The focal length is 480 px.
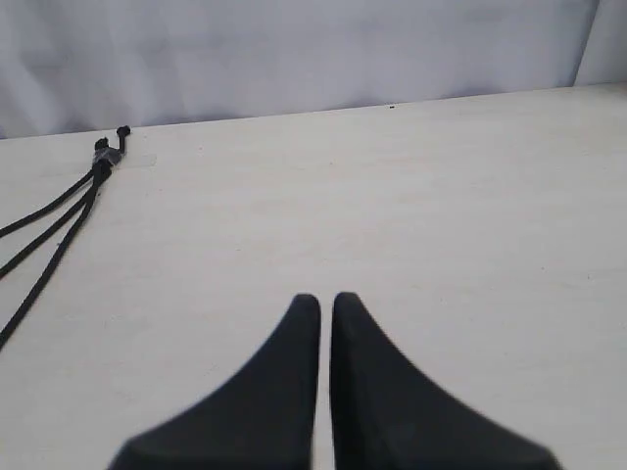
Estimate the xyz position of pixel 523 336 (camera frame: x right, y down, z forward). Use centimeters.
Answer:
(14.8, 8.5, 34.1)

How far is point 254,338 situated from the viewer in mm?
358

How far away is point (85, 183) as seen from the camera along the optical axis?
57.0 centimetres

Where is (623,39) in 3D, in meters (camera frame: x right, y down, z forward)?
(0.434, -0.244, 0.678)

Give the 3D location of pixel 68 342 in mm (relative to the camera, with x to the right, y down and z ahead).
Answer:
(-184, 96, 368)

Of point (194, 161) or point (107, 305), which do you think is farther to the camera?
point (194, 161)

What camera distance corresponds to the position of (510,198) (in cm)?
48.4

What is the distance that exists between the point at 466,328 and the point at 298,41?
1.504 feet

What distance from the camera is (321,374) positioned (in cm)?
32.6

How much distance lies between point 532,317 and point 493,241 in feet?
0.299

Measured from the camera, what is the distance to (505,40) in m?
0.673

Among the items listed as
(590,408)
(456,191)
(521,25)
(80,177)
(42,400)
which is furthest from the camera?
(521,25)

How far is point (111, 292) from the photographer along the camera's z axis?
41.0cm

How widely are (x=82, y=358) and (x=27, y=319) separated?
74 mm

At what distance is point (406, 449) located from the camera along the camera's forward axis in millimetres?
55

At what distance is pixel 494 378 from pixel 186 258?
272 mm

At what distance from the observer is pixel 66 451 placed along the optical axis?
295 mm

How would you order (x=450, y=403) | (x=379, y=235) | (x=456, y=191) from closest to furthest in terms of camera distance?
(x=450, y=403)
(x=379, y=235)
(x=456, y=191)

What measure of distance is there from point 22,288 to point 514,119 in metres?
0.588

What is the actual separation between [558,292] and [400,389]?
1.144ft

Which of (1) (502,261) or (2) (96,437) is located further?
(1) (502,261)

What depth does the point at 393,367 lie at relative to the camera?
8.1 cm

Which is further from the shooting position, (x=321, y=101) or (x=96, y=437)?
(x=321, y=101)
